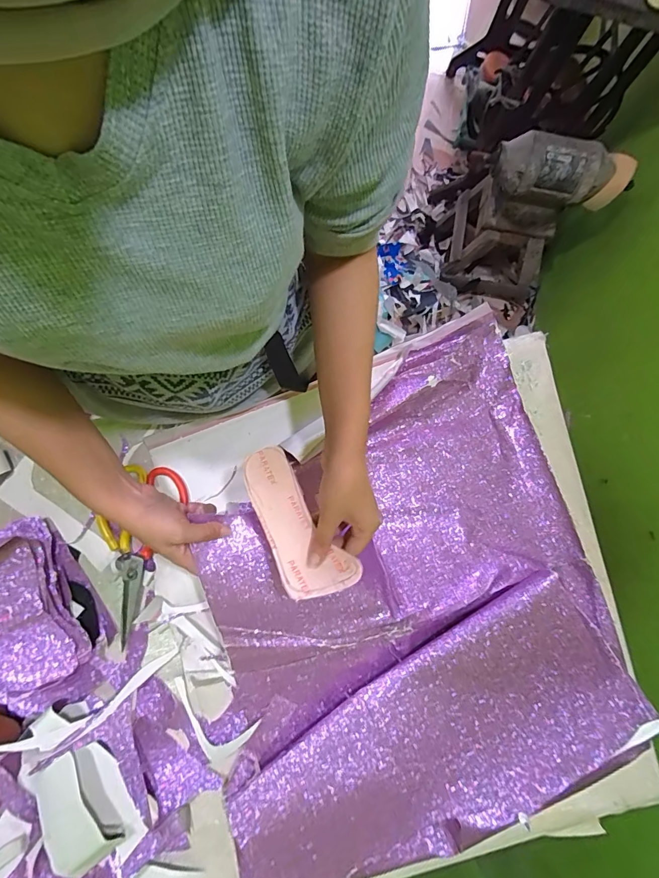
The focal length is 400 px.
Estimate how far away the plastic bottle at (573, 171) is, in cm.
91.0
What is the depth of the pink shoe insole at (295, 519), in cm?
40.1
